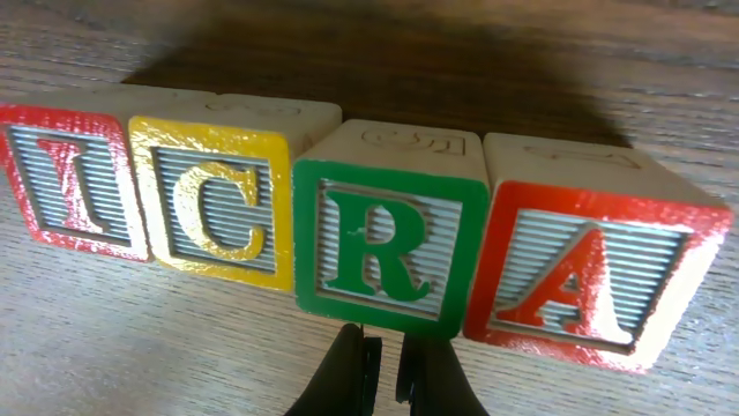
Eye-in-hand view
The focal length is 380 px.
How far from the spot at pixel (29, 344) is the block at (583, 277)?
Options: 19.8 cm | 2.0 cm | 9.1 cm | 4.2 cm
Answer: 19.8 cm
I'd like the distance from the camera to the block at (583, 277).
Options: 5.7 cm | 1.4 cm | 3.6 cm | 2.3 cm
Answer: 5.7 cm
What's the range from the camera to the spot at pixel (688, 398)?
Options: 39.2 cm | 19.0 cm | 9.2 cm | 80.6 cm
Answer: 9.2 cm
